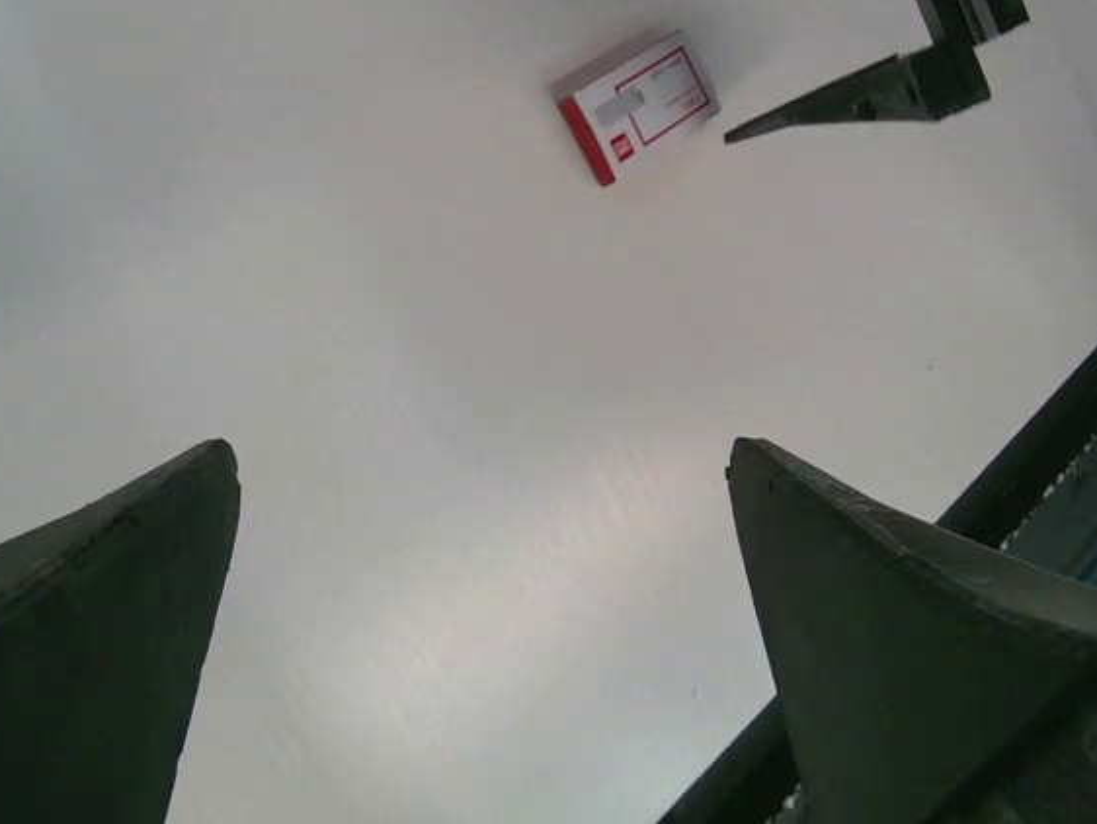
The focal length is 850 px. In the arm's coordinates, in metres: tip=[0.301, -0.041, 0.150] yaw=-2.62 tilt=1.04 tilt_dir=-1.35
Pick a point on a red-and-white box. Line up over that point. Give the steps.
Red-and-white box: pixel (635, 100)
Spot straight below the gripper: (293, 450)
Error right in the image ≈ 0.133 m
Error up in the image ≈ 0.138 m
Image right, in the arm's axes = (cos(yaw), sin(yaw)) = (cos(-2.62), sin(-2.62)) = (-0.867, -0.498)
Image up, in the arm's axes = (-sin(yaw), cos(yaw)) = (0.498, -0.867)
Move = error right * image right + error up * image up = 0.133 * (-0.867, -0.498) + 0.138 * (0.498, -0.867) = (-0.047, -0.186) m
Target = tip + move = (0.301, -0.041) + (-0.047, -0.186) = (0.254, -0.227) m
Length of the move = sqrt((-0.047)^2 + (-0.186)^2) = 0.192 m
Already lined up (within 0.02 m)? 0.192 >= 0.02, so no
